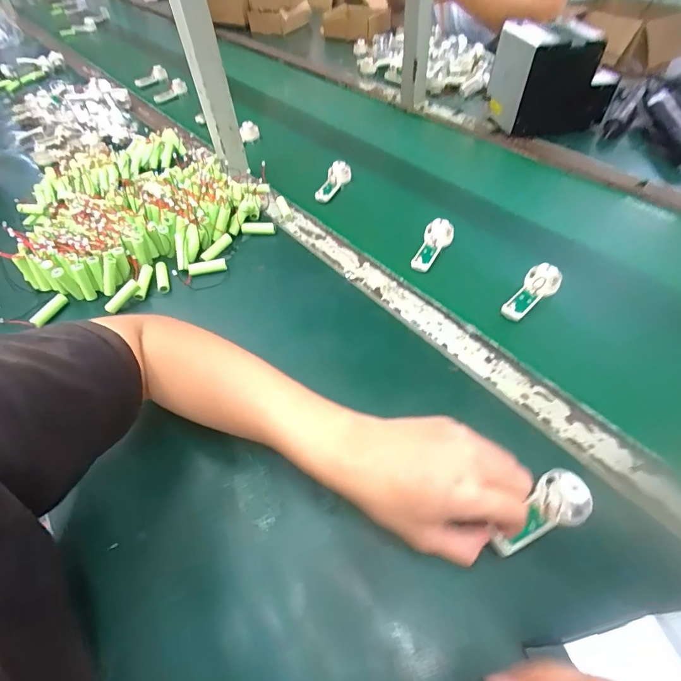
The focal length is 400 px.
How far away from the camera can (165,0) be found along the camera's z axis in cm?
162.9

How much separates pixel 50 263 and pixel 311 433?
0.442m

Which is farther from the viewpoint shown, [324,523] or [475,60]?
[475,60]

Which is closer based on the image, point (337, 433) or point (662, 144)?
point (337, 433)

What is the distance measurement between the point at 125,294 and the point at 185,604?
1.201 ft

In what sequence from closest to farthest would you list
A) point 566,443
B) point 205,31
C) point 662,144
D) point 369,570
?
point 369,570, point 566,443, point 205,31, point 662,144

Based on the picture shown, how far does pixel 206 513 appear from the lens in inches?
13.80

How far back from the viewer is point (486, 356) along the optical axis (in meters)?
0.434

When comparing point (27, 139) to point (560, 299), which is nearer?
point (560, 299)

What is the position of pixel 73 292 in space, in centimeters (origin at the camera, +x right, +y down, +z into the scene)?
(-35.1, -6.4, 52.0)

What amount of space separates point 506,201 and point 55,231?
772 millimetres

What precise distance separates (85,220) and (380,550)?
564mm

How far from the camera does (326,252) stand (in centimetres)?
55.8

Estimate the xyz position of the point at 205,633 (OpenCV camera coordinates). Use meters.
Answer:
(-0.104, 0.226, 0.305)

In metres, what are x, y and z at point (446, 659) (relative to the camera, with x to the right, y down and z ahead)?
(0.075, 0.226, 0.280)

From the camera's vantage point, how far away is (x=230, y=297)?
1.686ft

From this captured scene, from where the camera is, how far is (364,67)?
1.031 metres

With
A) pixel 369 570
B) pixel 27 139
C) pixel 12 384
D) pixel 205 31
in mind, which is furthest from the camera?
pixel 27 139

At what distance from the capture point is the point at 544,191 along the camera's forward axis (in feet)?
2.377

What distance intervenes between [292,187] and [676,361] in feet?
2.575

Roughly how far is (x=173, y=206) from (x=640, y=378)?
0.740 meters

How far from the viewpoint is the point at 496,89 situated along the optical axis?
0.762 m

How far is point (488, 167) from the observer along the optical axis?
0.786 metres
